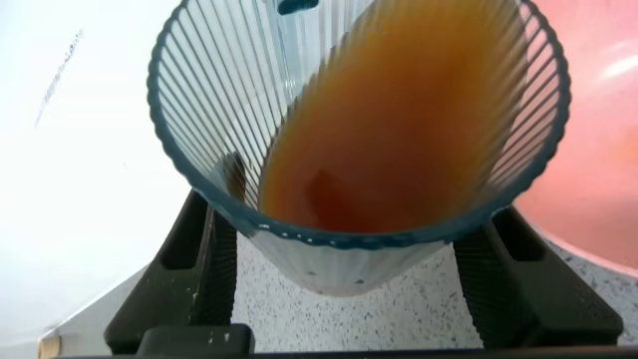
<question>Could you estimate how much farther the surface at x=304, y=309 is from the camera than the surface at x=597, y=98 in inches? Digits only.</question>
<answer>5.7</answer>
<question>Where in the image can you see a bowl?</question>
<answer>x=598, y=171</answer>
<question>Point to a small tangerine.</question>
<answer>Not visible.</answer>
